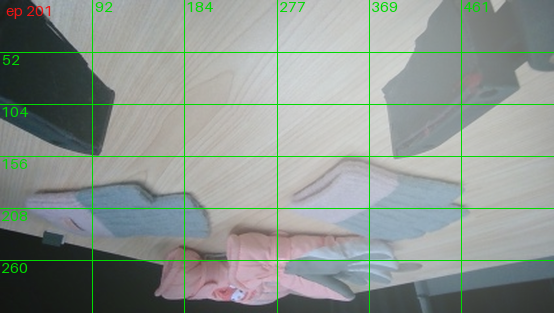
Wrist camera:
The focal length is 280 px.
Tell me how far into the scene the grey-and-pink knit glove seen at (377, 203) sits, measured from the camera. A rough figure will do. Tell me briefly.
Depth: 244mm.

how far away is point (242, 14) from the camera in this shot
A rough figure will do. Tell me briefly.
Depth: 128mm.

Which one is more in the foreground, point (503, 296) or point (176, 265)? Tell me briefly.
point (176, 265)

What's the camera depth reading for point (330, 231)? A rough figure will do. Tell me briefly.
Approximately 322mm.

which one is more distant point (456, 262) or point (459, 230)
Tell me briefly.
Point (456, 262), I'd say.

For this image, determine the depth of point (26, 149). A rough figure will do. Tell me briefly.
Estimated at 214mm.

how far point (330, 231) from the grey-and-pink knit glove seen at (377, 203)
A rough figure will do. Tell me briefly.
Roughly 93mm in a straight line.

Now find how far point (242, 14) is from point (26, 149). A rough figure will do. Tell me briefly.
Just about 203mm.

